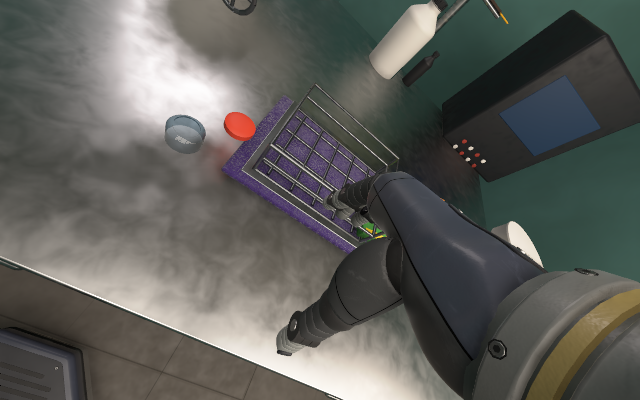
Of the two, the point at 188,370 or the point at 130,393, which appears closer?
the point at 130,393

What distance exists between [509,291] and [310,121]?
774 millimetres

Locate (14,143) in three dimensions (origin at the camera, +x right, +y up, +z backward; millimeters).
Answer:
(-490, 91, -375)

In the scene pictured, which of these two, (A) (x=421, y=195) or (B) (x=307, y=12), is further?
(B) (x=307, y=12)

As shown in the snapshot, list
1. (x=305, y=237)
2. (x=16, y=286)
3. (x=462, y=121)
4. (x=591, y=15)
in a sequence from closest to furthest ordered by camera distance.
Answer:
1. (x=305, y=237)
2. (x=16, y=286)
3. (x=462, y=121)
4. (x=591, y=15)

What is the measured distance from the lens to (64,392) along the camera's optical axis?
702 mm

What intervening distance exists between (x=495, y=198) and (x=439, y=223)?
3.032m

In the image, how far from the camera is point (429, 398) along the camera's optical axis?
63.4 cm

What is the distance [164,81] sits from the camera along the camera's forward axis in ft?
1.837

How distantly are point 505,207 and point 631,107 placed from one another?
57.77 inches

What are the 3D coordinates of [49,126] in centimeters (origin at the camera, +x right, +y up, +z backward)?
(-47.2, 12.8, -40.8)

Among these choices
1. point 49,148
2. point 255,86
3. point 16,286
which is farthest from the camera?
point 16,286

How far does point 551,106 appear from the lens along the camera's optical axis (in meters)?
1.138

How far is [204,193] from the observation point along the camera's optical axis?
0.511m

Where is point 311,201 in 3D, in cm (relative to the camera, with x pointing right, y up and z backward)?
(-2.4, -0.4, -64.8)

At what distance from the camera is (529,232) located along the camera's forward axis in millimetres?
2045

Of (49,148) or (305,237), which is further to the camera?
(305,237)

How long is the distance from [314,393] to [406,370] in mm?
974

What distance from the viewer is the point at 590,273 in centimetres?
5.6

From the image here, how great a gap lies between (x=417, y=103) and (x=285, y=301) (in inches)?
54.85

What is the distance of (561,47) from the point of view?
3.491 feet

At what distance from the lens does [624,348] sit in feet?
0.132

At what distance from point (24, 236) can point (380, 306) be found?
520mm
